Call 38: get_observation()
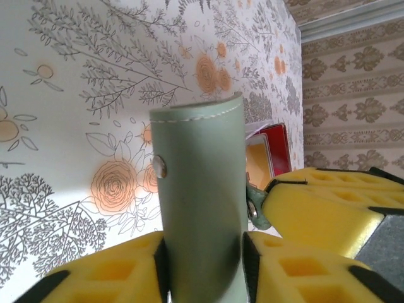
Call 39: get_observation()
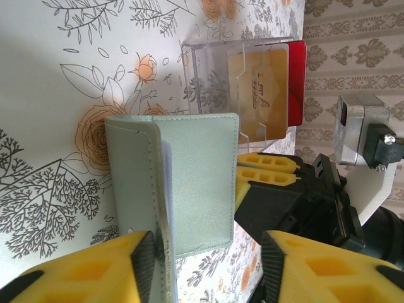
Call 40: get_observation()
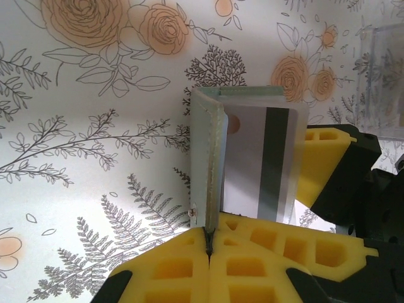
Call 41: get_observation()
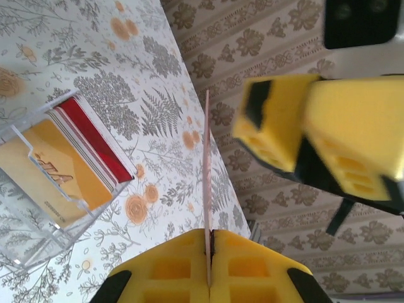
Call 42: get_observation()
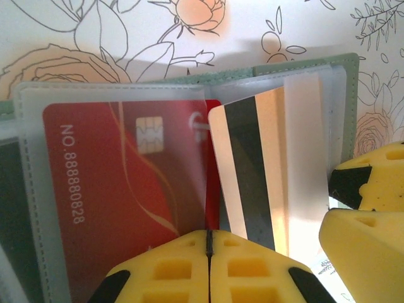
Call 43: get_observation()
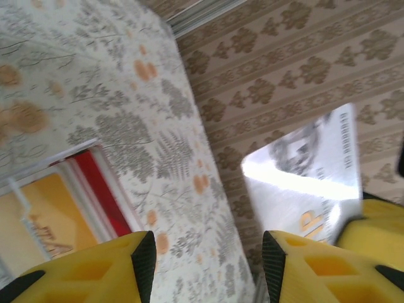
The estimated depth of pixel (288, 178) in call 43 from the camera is 10 cm.
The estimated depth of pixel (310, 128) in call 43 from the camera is 9 cm.
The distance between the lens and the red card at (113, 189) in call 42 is 7 cm.
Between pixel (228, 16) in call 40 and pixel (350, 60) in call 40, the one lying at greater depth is pixel (350, 60) in call 40.
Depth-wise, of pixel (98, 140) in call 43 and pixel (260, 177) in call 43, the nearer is pixel (260, 177) in call 43.
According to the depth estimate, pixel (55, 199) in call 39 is 12 cm from the camera.
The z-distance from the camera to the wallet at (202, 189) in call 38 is 7 cm.
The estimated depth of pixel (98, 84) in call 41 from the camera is 34 cm.
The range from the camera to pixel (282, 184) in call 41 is 66 cm.
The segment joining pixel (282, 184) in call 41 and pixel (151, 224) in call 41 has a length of 42 cm.
